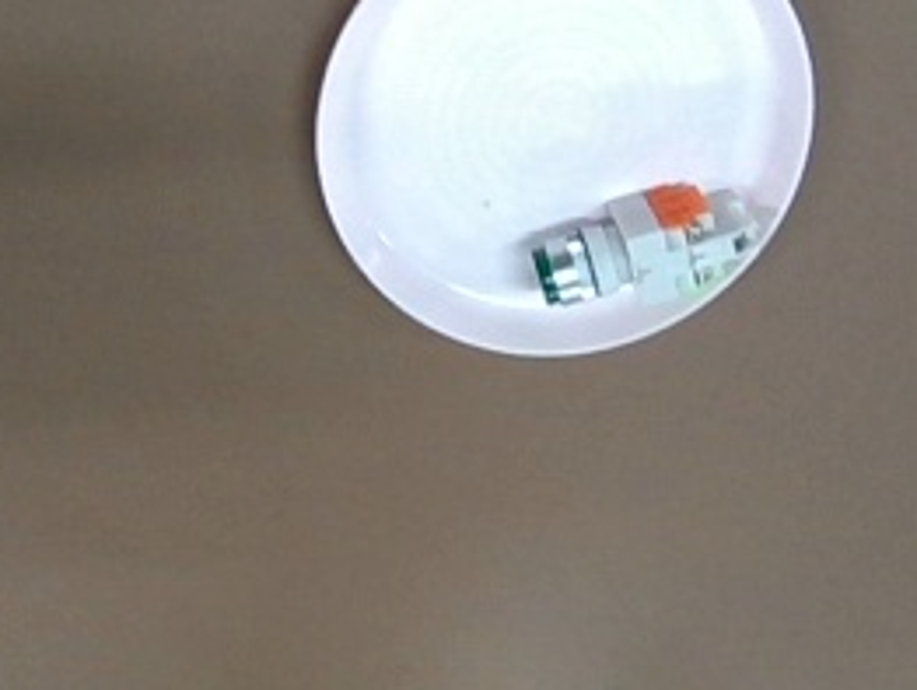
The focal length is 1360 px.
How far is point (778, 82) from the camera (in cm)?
50.8
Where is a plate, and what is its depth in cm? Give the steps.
Location: (572, 47)
Edge pixels: (320, 120), (810, 120)
Apparent span = 810 − 320 = 490 px
Real span ≈ 18.5 cm
Distance from the camera = focal length × real span / apparent span = 1360 × 18.5 / 490 = 51.3 cm
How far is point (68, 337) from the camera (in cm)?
55.9
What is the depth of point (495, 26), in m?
0.499
